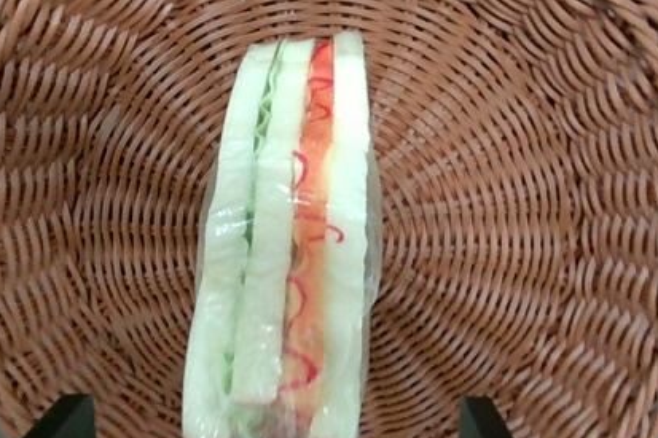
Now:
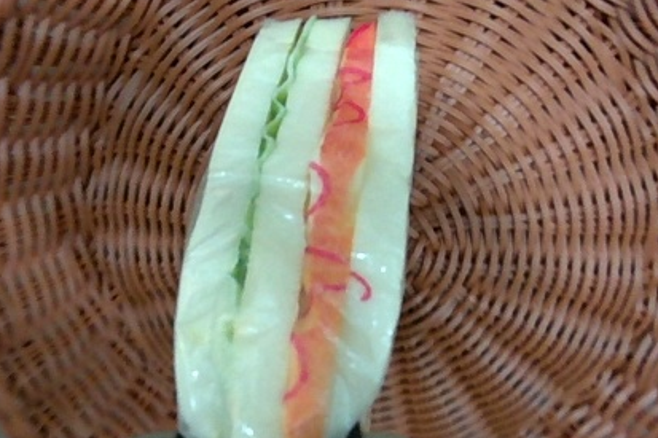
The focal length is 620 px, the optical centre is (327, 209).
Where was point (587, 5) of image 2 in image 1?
[489, 25]
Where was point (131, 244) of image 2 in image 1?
[117, 258]
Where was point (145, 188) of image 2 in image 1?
[128, 207]
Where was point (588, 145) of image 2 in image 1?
[503, 139]
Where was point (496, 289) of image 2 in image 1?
[440, 268]
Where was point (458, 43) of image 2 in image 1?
[388, 62]
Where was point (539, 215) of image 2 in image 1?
[469, 201]
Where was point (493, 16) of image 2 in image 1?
[414, 38]
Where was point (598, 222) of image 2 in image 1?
[518, 203]
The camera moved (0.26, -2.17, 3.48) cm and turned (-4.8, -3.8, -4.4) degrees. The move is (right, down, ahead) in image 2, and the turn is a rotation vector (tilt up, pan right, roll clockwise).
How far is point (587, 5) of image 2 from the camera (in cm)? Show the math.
Same point in image 1: (489, 25)
Lens distortion: small
Without the rotation = (489, 25) rotated by (4.8, 3.8, 4.4) degrees = (556, -22)
Shift in x = 556 − 587 = -31 px
Pixels from centre = 556 − 327 = 229 px
Depth = (focal length × move right − pixels from centre × move ahead) ÷ shift = (620 × 0.26 − 229 × 3.48) ÷ (-31) = (161.2 − 796.92) ÷ (-31) = -635.72 ÷ (-31) = 20.5 cm
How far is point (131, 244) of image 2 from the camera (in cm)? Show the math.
Same point in image 1: (117, 258)
Lens distortion: small
Without the rotation = (117, 258) rotated by (4.8, 3.8, 4.4) degrees = (161, 191)
Shift in y = 191 − 244 = -53 px
Pixels from centre = 191 − 209 = -18 px
Depth = (focal length × move down − pixels from centre × move ahead) ÷ shift = (620 × (-2.17) − (-18) × 3.48) ÷ (-53) = (-1345.4 − (-62.64)) ÷ (-53) = -1282.76 ÷ (-53) = 24.2 cm
